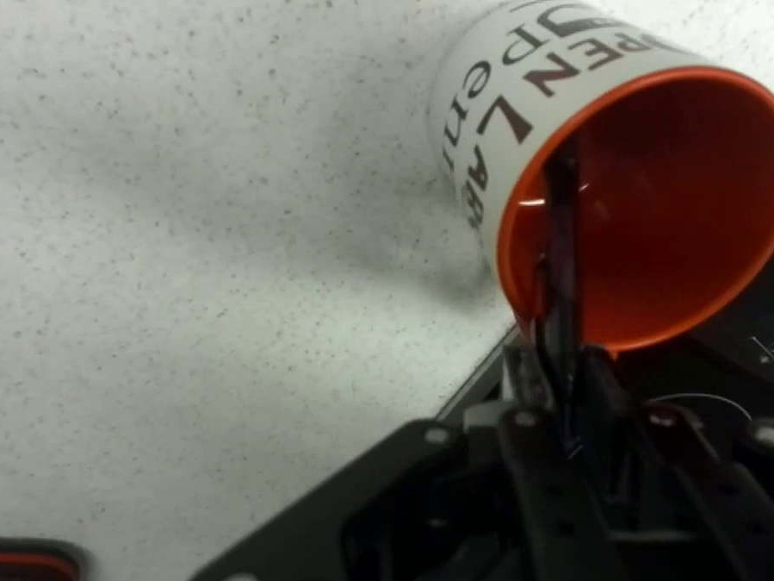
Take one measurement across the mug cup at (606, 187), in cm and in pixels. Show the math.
Real span ≈ 12.0 cm
Edge pixels: (429, 106), (765, 261)
Span in the image = √((765 − 429)² + (261 − 106)²) = 370 px
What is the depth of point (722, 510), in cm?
9.2
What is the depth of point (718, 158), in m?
0.180
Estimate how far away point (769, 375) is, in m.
0.355
